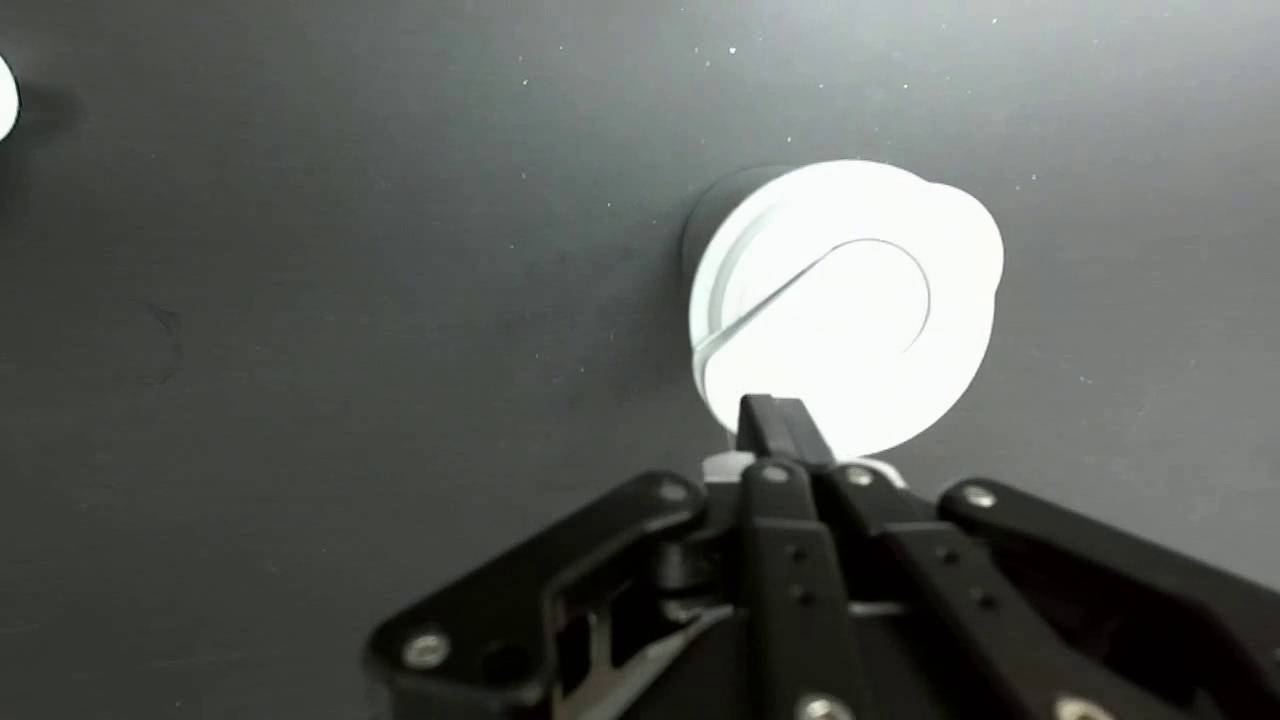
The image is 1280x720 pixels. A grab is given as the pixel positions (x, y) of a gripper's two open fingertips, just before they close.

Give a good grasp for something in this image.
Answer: [[824, 430], [879, 150]]

